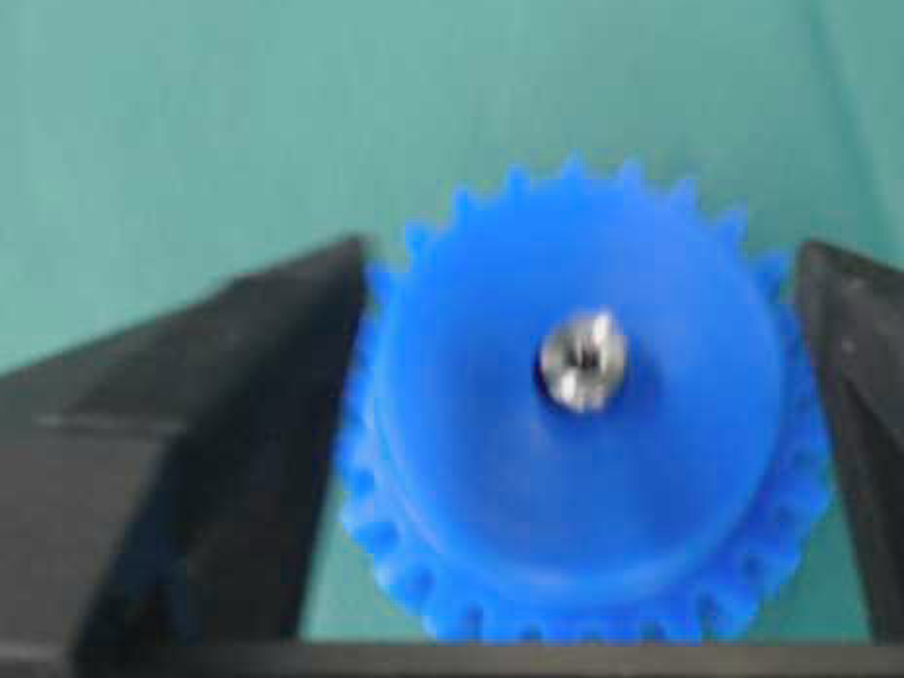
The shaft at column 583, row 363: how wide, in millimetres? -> Around 12 mm
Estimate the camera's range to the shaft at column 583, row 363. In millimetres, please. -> Around 177 mm
